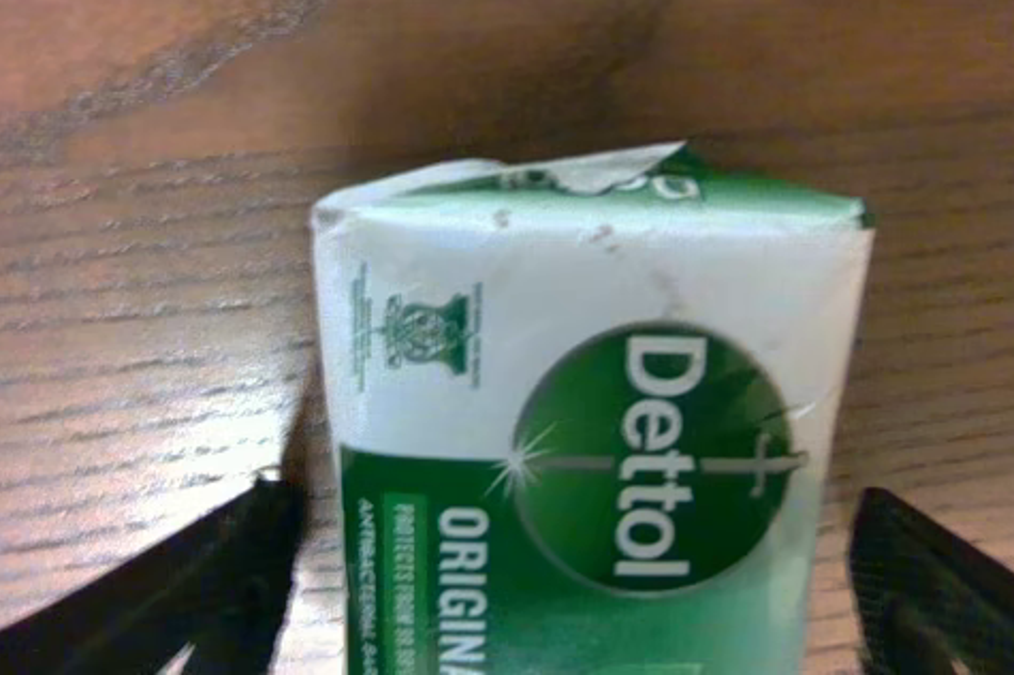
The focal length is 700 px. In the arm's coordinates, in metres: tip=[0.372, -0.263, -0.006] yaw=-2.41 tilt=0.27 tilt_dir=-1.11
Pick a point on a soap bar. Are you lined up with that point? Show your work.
Soap bar: at (609, 419)
Where the gripper would land: (568, 541)
Error right in the image: about 0.002 m
Error up in the image: about 0.026 m
Image right, in the arm's axes = (cos(yaw), sin(yaw)) = (cos(-2.41), sin(-2.41)) = (-0.744, -0.668)
Image up, in the arm's axes = (-sin(yaw), cos(yaw)) = (0.668, -0.744)
Move = error right * image right + error up * image up = 0.002 * (-0.744, -0.668) + 0.026 * (0.668, -0.744) = (0.016, -0.021) m
Target = tip + move = (0.372, -0.263) + (0.016, -0.021) = (0.388, -0.284) m
Distance to move = sqrt(0.016^2 + (-0.021)^2) = 0.026 m
Lined up (within 0.02 m)? 0.026 >= 0.02, so no
